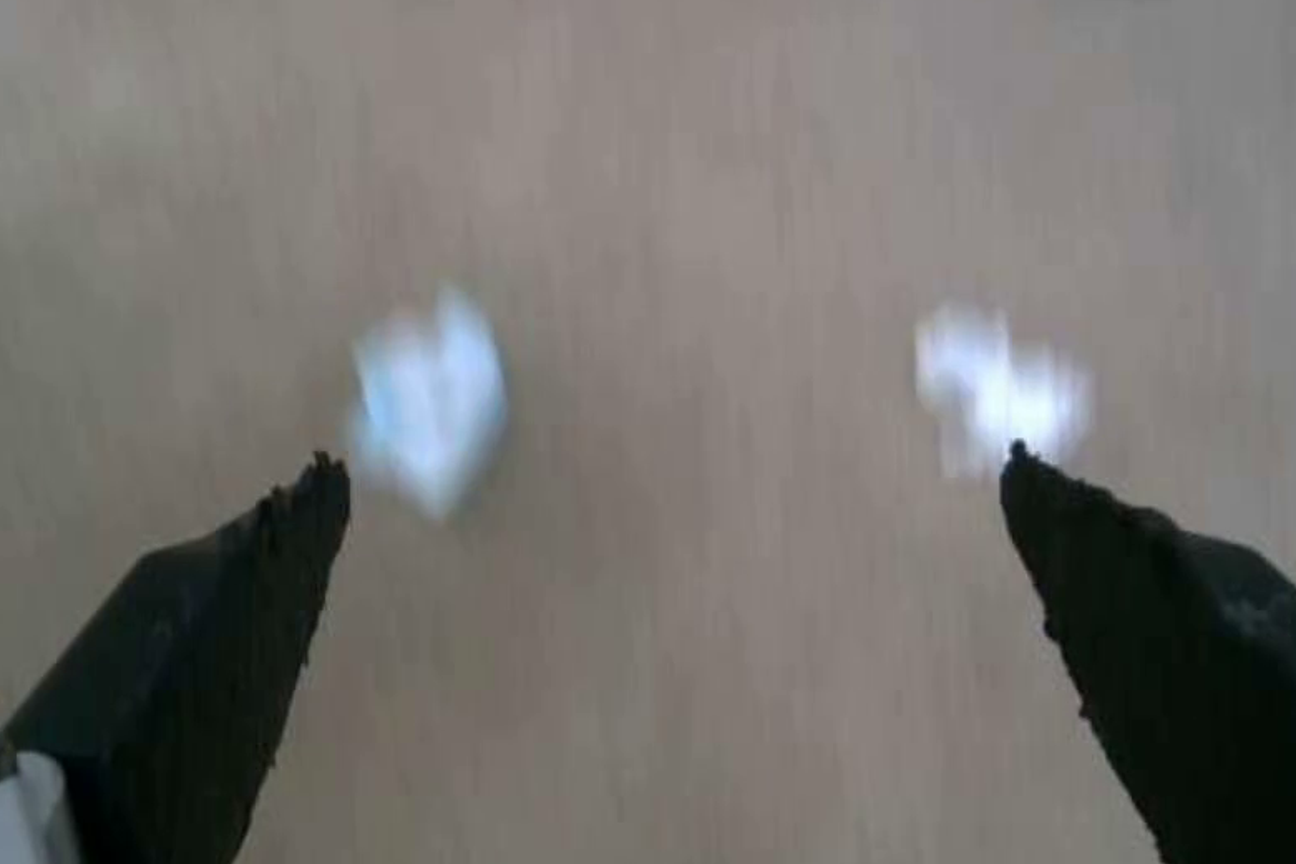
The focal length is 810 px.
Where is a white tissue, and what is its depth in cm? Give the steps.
Pixel: (993, 393)
Endpoints: (918, 391), (1091, 391)
Size in pixels = 1091 - 918 = 173 px
True size ~ 14.2 cm
Distance from the camera = focal length * true size / size in pixels = 810 * 14.2 / 173 = 66.5 cm
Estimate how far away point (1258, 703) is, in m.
0.079
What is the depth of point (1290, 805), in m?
0.076
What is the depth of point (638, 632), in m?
0.499
